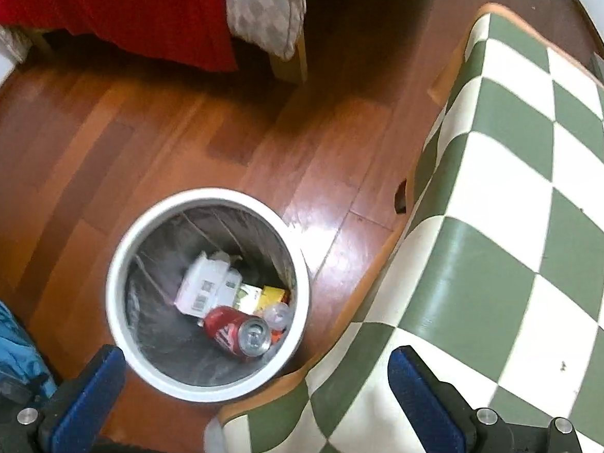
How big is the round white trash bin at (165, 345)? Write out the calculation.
Actual size ~ 23.6 cm
Edges: (207, 188), (207, 402)
Size in pixels = 402 - 188 = 214 px
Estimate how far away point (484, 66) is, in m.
0.178
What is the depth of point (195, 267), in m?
0.473
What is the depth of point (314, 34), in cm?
73.4
